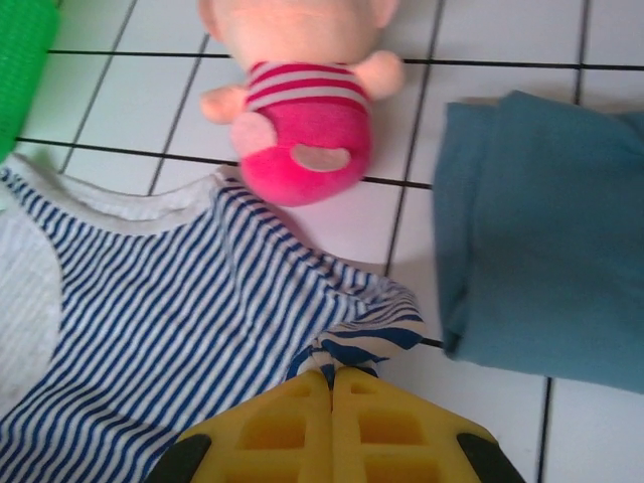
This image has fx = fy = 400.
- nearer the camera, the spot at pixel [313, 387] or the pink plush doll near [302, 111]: The spot at pixel [313, 387]
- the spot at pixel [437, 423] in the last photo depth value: 0.065 metres
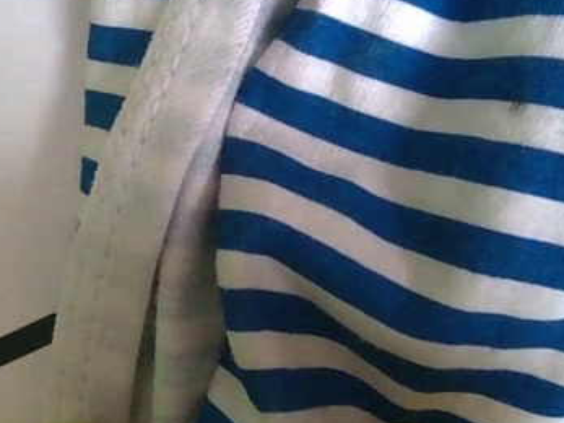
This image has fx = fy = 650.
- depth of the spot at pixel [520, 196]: 0.077 metres
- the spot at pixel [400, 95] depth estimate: 0.084 metres
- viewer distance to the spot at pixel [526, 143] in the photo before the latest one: 0.230 metres
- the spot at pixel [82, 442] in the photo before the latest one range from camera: 0.269 metres
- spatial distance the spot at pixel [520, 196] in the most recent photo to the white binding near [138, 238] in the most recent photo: 0.048 metres
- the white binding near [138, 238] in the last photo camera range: 0.084 metres
